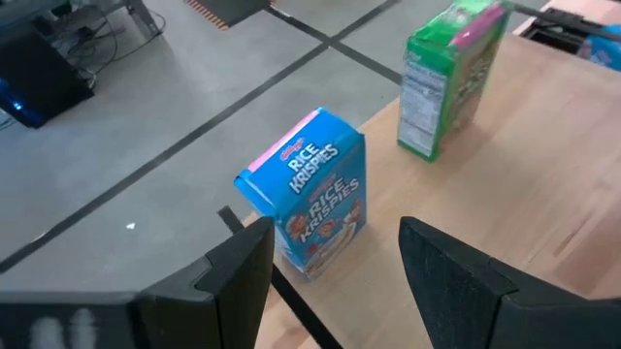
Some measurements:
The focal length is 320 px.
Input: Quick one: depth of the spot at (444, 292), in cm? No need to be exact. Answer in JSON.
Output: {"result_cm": 8}
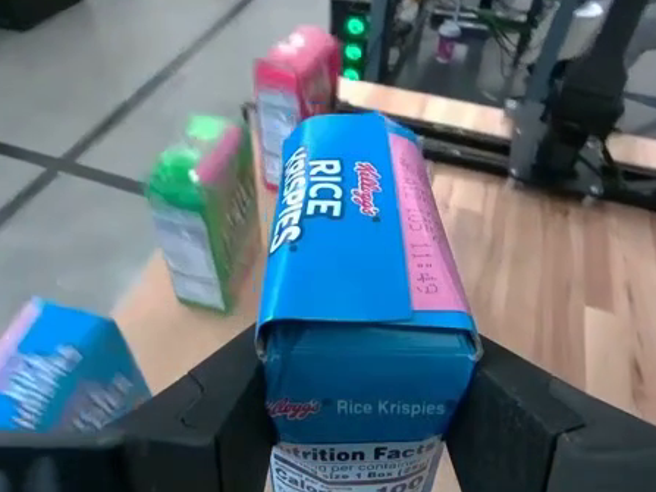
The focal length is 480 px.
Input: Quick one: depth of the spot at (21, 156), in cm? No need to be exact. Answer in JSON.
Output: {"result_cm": 206}
